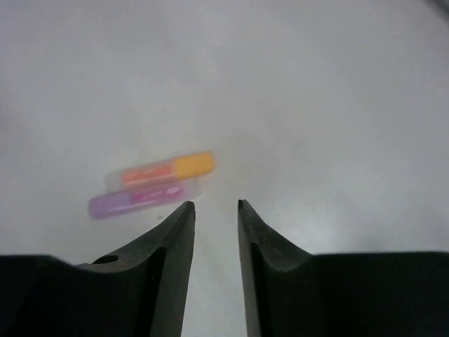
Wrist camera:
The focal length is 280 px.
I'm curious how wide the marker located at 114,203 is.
0.022 m
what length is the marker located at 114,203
0.123 m
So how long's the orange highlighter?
0.125 m
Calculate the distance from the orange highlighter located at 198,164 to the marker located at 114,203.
0.101 m
